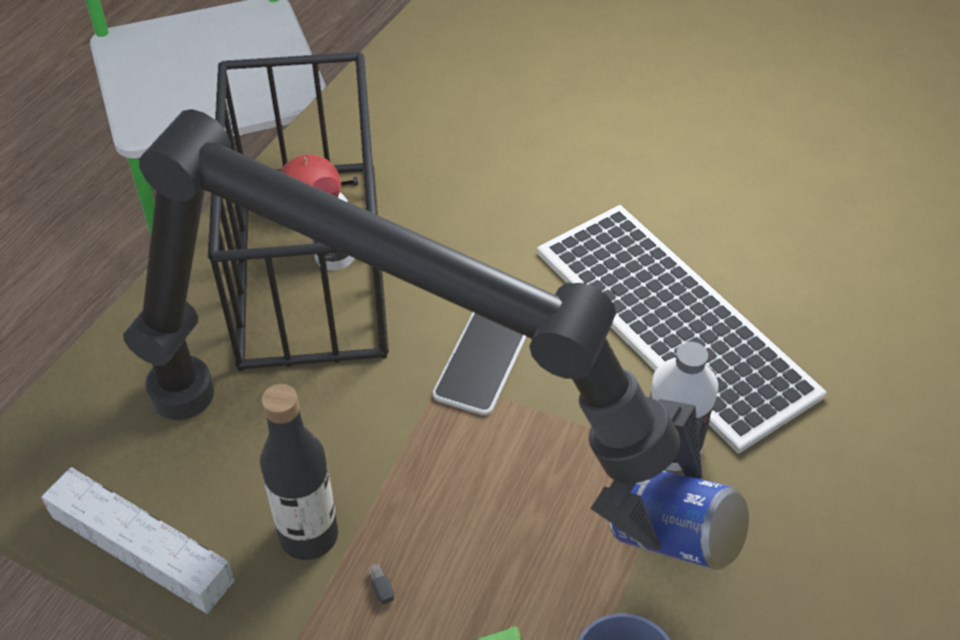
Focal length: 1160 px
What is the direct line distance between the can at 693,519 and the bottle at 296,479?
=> About 35.4 cm.
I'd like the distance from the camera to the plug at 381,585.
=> About 112.3 cm.
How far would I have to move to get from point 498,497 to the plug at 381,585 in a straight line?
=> About 15.7 cm.
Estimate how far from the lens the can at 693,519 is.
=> About 100.7 cm.
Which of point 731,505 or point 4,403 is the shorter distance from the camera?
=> Point 731,505.
